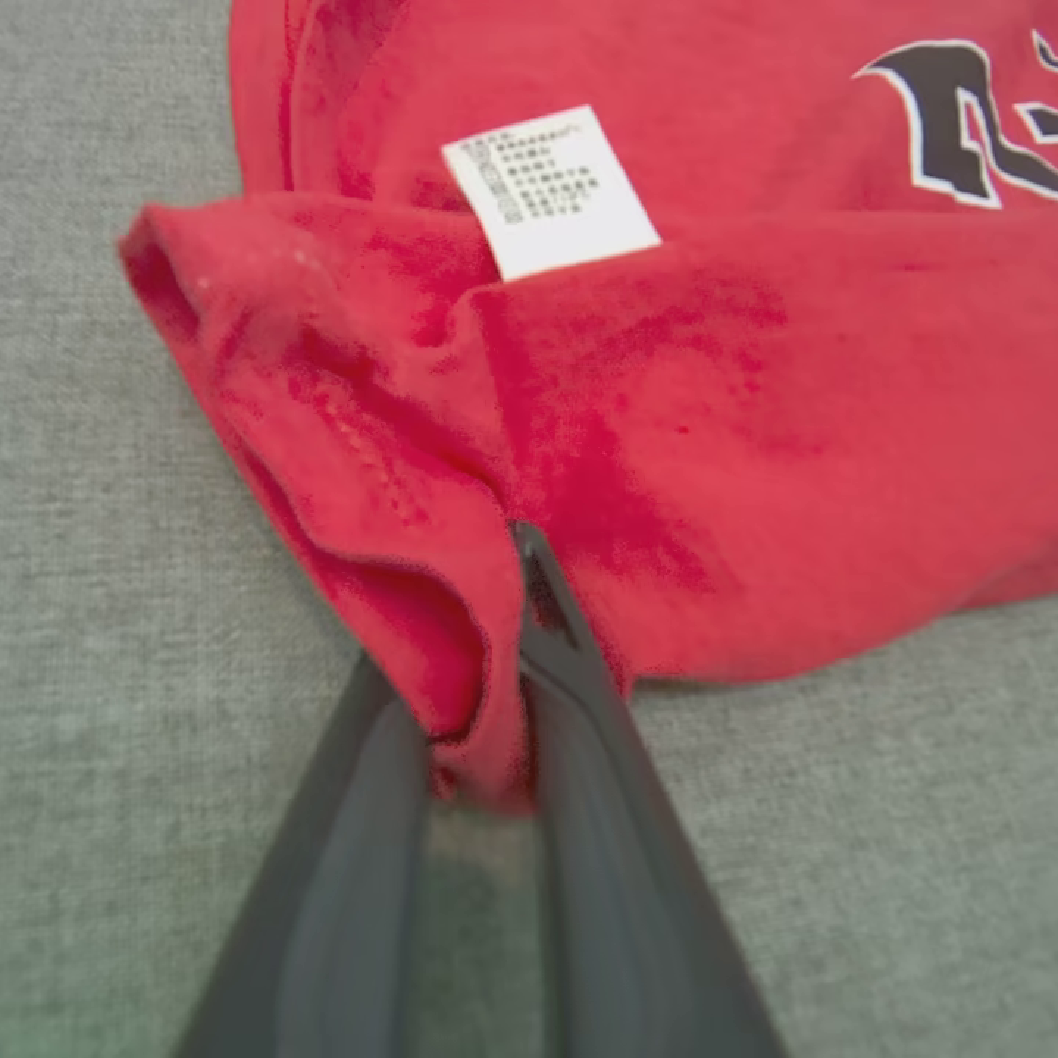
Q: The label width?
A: Somewhere near 24 millimetres.
